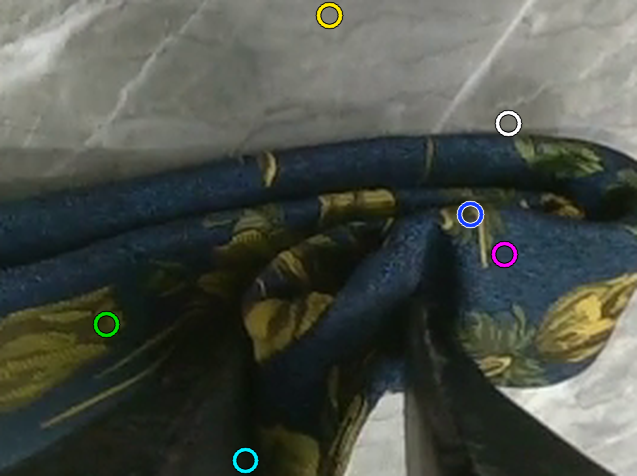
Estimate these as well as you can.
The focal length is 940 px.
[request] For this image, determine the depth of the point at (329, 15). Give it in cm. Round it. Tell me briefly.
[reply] The camera is 13 cm from the point at (329, 15).
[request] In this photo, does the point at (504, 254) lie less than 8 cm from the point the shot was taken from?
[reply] no
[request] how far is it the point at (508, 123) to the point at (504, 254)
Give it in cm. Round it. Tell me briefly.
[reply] My estimate is 2 cm.
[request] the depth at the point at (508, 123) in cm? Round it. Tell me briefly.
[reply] The camera is 15 cm from the point at (508, 123).
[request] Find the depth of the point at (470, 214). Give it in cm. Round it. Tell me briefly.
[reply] 14 cm or so.
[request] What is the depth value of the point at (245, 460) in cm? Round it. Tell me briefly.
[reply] It's roughly 14 cm from the lens.
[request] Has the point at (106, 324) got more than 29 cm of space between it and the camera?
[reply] no
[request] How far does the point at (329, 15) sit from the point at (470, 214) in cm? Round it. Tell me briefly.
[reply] They're about 4 cm apart.
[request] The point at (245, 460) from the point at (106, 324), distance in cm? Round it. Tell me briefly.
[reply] Around 3 cm, point to point.
